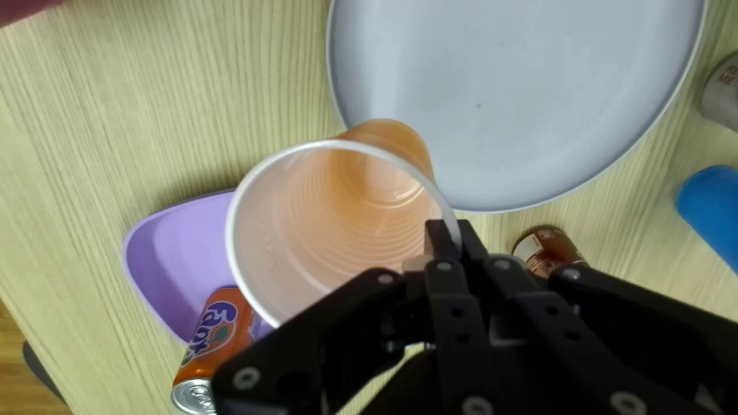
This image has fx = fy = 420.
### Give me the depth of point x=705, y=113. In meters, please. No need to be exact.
approximately 0.33 meters

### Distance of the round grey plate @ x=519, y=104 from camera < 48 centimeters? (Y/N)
Y

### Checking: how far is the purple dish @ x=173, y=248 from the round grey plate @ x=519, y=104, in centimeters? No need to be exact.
approximately 33 centimeters

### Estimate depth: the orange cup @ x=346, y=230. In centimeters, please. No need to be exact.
approximately 23 centimeters

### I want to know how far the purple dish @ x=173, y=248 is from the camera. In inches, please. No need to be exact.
approximately 16 inches

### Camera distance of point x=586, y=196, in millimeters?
approximately 379 millimeters

